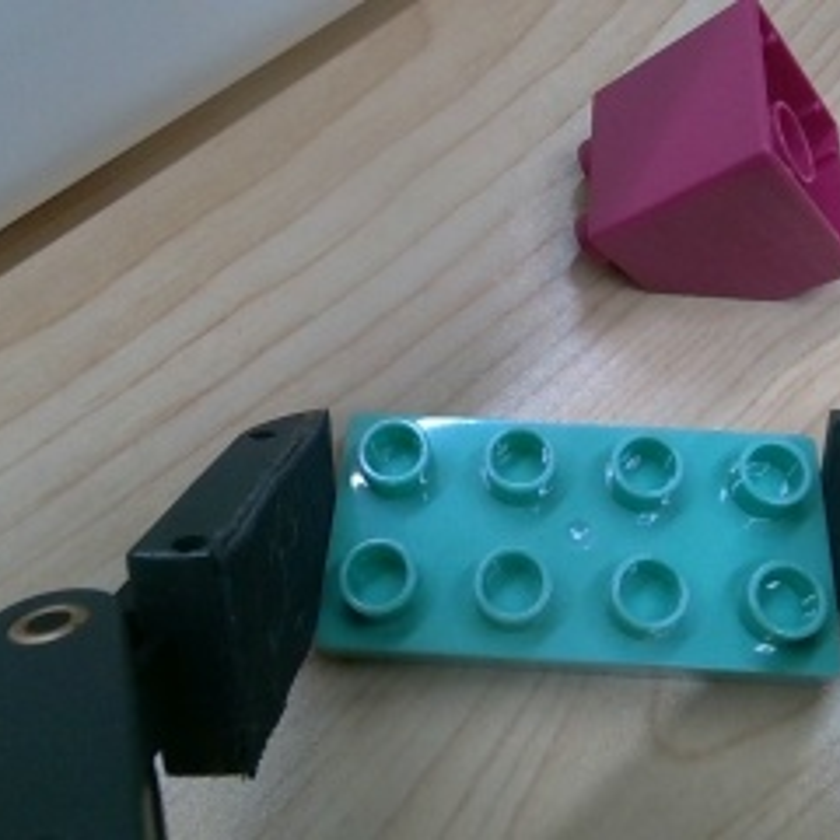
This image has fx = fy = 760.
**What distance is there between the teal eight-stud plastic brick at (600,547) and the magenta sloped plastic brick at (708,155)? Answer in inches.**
Around 2.2 inches, point to point.

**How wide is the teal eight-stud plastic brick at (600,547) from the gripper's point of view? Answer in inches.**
1.1 inches wide.

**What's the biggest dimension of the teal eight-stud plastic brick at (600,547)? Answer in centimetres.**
I'd say 5.7 centimetres.

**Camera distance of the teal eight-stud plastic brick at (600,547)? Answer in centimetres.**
8.7 centimetres from the camera.

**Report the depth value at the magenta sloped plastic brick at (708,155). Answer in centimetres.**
The camera is 10.2 centimetres from the magenta sloped plastic brick at (708,155).

